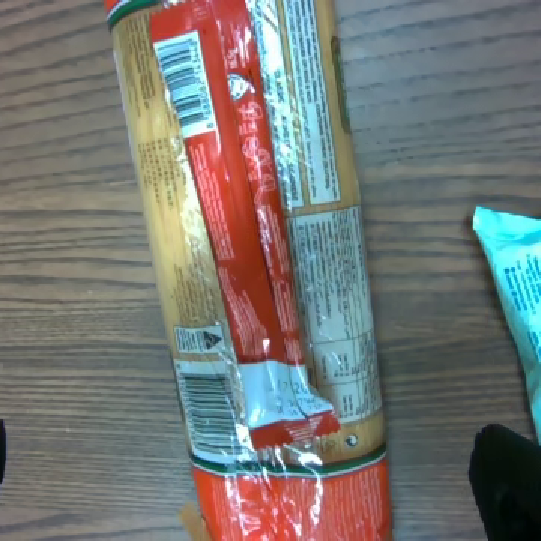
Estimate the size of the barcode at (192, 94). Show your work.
Real span ≈ 3.2 cm
Opposite edges: (175, 38), (203, 130)
Span in the image = √((203 − 175)² + (130 − 38)²) = 96 px
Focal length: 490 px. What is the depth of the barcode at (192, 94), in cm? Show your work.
Distance = focal length × real span / span in the image = 490 × 3.2 / 96 = 16.3 cm
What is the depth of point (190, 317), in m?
0.188
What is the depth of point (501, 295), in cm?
18.4
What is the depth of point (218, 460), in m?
0.198
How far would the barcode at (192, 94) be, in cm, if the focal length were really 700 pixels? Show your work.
Distance = focal length × real span / span in the image = 700 × 3.2 / 96 = 23.3 cm
